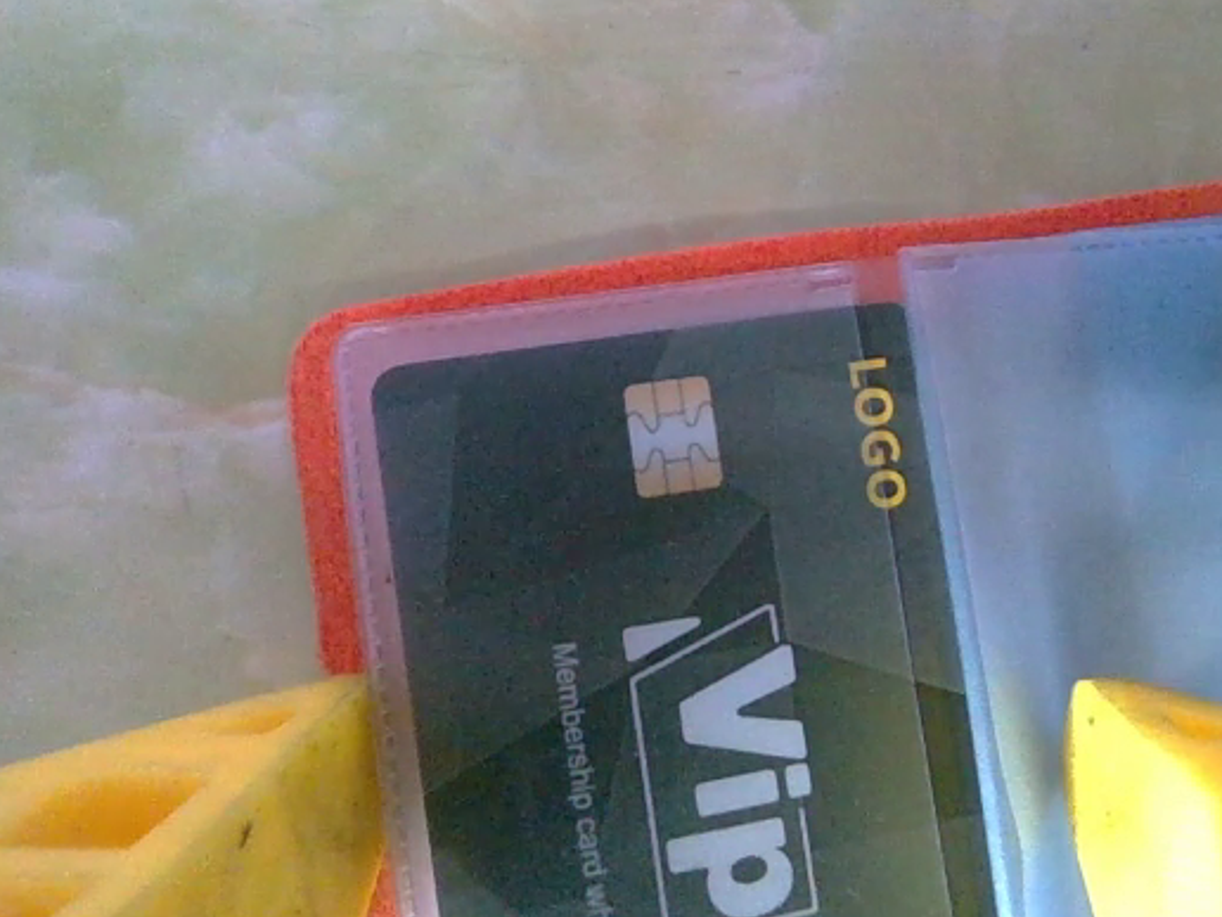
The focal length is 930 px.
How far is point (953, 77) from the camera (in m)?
0.109
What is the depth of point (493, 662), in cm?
9.1
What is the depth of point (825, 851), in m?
0.091
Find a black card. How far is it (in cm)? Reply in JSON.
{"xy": [683, 657], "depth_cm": 9.2}
